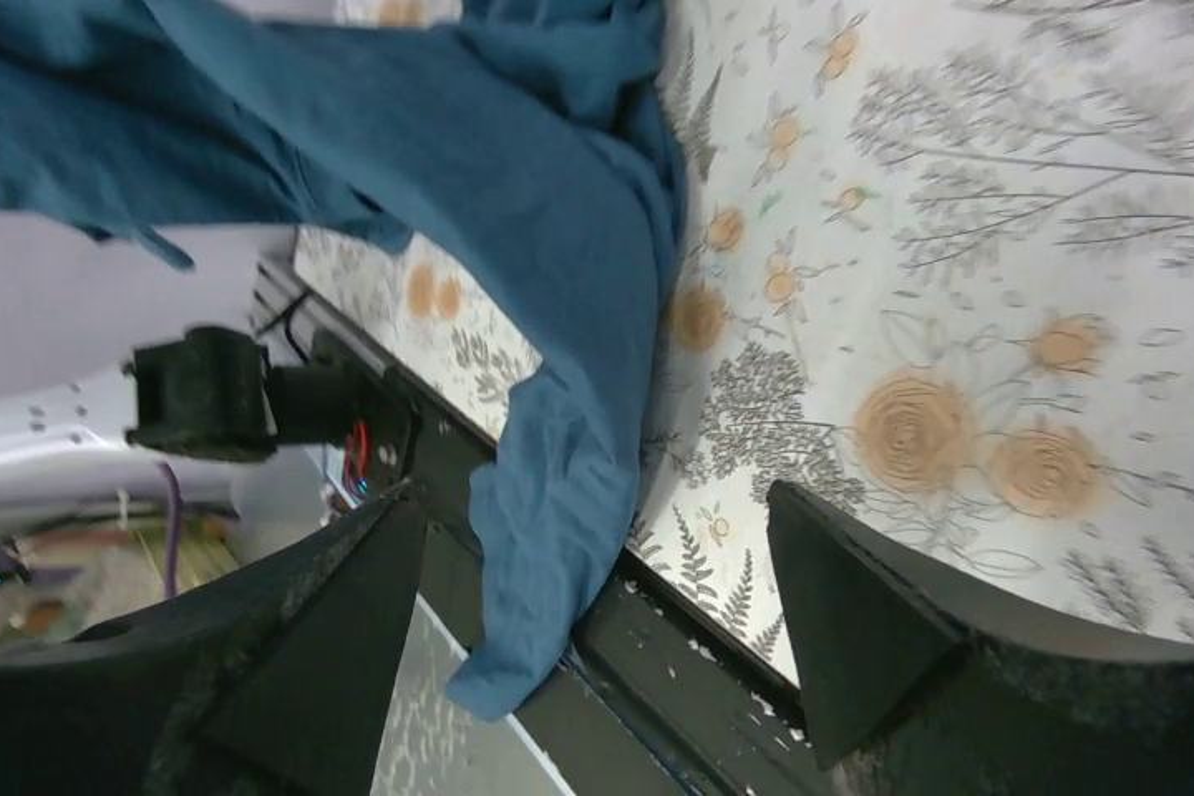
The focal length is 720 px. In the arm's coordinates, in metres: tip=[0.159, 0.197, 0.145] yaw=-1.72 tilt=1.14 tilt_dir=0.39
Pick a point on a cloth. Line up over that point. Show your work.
Cloth: pixel (125, 116)
Where the gripper would land: (913, 463)
Error right in the picture ~ -0.259 m
Error up in the picture ~ 0.152 m
Picture right, in the arm's axes = (cos(yaw), sin(yaw)) = (cos(-1.72), sin(-1.72)) = (-0.149, -0.989)
Picture up, in the arm's axes = (-sin(yaw), cos(yaw)) = (0.989, -0.149)
Move = error right * picture right + error up * picture up = -0.259 * (-0.149, -0.989) + 0.152 * (0.989, -0.149) = (0.189, 0.234) m
Target = tip + move = (0.159, 0.197) + (0.189, 0.234) = (0.348, 0.431) m
Distance to move = sqrt(0.189**2 + 0.234**2) = 0.301 m
Already lined up (within 0.02 m)? 0.301 >= 0.02, so no
